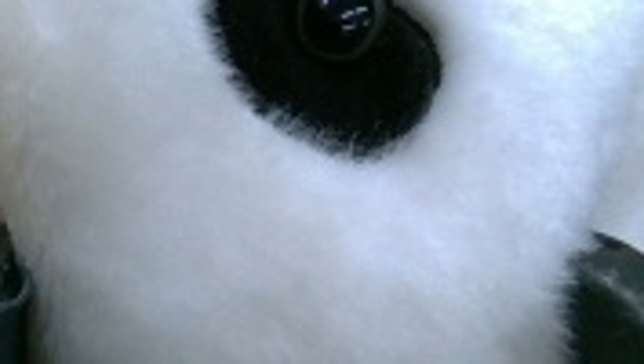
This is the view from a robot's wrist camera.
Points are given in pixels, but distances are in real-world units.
Q1. What is the Euclidean distance between the spot at (463, 78) and the spot at (434, 252)? Tell me briefly.
A1. Approximately 20 mm.

Q2. How far is the spot at (463, 78) from me, looking through this camera? Tell me briefly.
A2. About 92 mm.

Q3. Find out if the spot at (351, 289) is farther than 60 mm from the camera
A3. Yep.

Q4. How far apart, point to point, are the spot at (478, 340) and the spot at (478, 205)? Tell me briefly.
A4. Best guess: 15 mm.

Q5. Find the depth of the spot at (478, 205). Tell me briefly.
A5. It's 89 mm away.

Q6. Looking at this photo, what's the depth of the spot at (354, 121)? Tell me briefly.
A6. Its depth is about 93 mm.

